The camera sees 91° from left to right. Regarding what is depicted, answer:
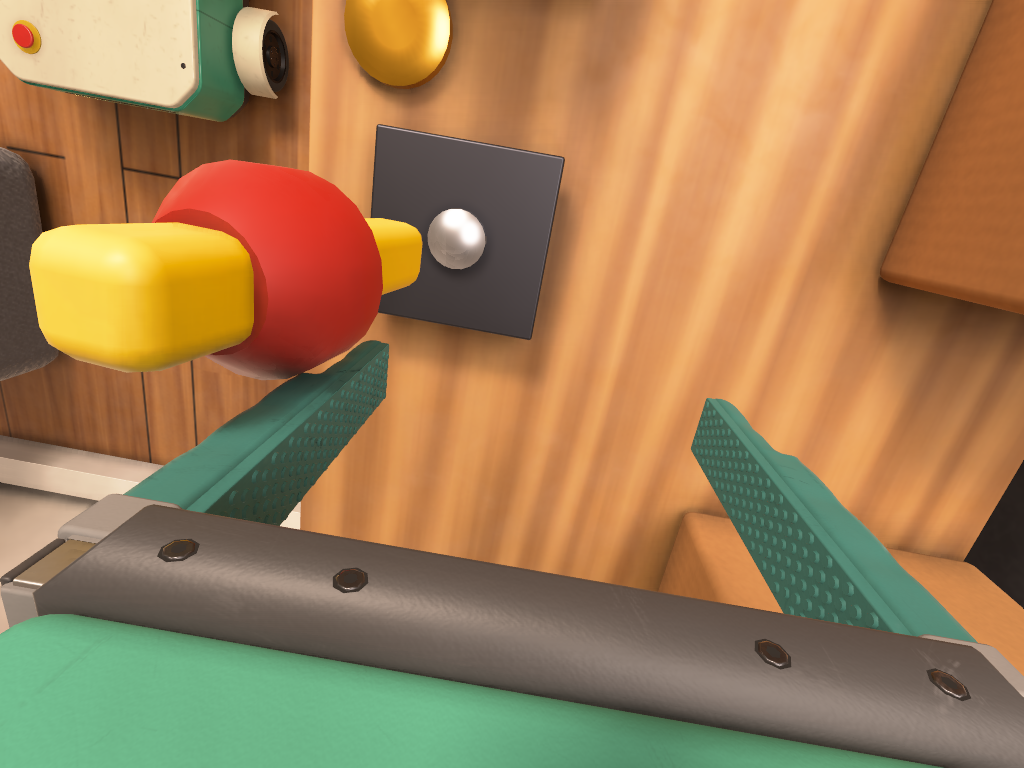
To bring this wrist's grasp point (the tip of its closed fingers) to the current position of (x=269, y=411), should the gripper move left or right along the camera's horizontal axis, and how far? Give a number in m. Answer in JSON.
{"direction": "left", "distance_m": 0.077}

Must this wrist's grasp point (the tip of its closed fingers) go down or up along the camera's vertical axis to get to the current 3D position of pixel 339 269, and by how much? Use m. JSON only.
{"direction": "up", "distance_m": 0.035}

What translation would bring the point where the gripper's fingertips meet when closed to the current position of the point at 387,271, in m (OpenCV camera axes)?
(-0.061, -0.049, -0.013)

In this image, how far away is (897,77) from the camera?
318 millimetres

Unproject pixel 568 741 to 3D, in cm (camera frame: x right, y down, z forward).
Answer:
(0.6, 3.7, 5.2)

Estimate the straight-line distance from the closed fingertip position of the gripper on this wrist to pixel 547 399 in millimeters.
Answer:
202

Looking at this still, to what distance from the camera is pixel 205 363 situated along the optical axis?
1.25 meters

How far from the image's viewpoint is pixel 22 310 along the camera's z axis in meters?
1.12

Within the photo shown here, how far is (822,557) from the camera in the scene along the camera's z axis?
11.6 centimetres

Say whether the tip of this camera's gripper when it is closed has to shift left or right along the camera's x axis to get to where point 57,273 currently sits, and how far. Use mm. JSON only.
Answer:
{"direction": "left", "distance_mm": 97}

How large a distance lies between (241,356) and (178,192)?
0.04 meters

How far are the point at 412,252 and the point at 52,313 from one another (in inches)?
5.26

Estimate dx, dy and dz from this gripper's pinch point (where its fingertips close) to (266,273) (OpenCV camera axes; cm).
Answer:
(-7.1, -3.2, -8.7)

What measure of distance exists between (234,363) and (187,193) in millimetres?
43

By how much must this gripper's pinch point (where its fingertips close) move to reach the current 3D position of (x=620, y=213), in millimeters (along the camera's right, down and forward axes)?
(64, -126, 149)

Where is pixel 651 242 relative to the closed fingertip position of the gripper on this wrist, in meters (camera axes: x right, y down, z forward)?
(0.088, -0.107, 0.154)

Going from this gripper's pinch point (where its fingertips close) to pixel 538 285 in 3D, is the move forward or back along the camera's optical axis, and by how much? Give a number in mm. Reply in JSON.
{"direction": "forward", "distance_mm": 133}

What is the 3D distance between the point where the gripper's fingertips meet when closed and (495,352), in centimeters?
19.5

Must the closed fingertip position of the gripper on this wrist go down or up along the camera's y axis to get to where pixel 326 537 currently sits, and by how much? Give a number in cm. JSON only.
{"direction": "down", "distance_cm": 1.8}

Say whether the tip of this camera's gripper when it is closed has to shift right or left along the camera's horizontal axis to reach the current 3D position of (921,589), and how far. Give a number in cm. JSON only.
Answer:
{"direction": "right", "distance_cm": 7.3}
